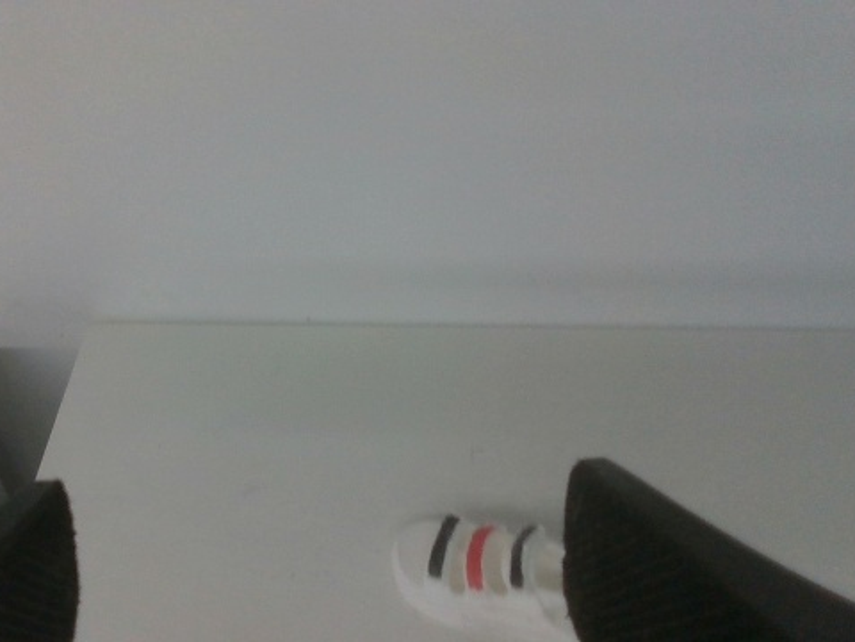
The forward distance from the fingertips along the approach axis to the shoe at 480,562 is 27.2 cm.
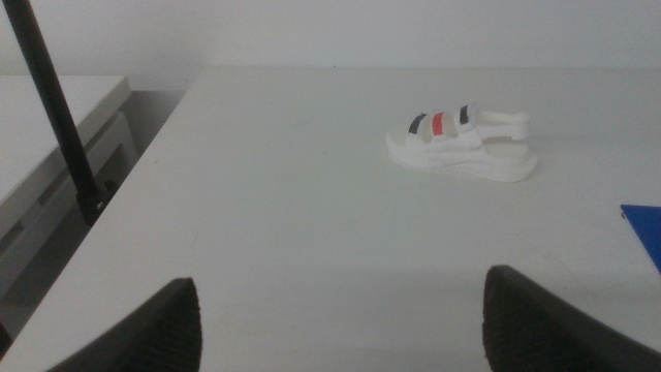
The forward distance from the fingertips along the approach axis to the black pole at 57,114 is 31.3 cm.
